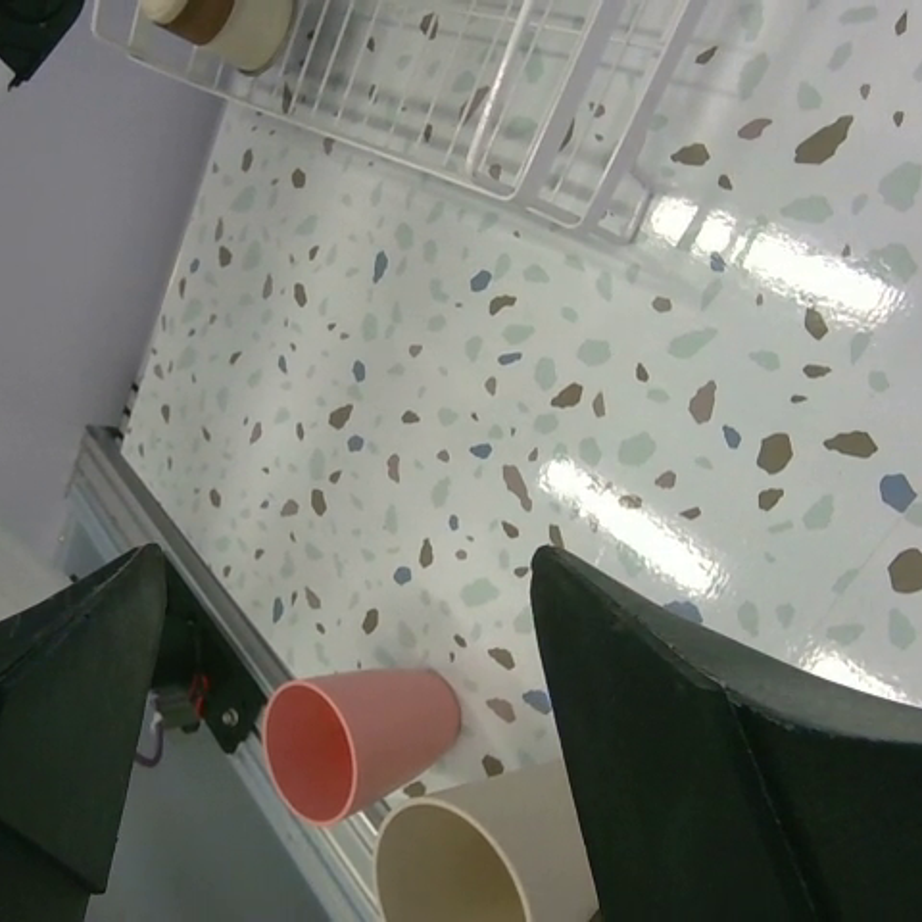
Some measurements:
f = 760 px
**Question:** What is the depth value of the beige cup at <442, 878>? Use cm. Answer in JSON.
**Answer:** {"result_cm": 35.7}

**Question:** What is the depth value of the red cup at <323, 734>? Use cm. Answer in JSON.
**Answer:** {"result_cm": 45.8}

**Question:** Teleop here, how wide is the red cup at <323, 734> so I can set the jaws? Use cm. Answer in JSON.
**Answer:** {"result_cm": 7.0}

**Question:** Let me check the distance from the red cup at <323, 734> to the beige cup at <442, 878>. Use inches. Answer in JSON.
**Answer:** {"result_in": 4.8}

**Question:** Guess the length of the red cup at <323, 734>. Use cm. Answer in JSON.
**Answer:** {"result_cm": 11.9}

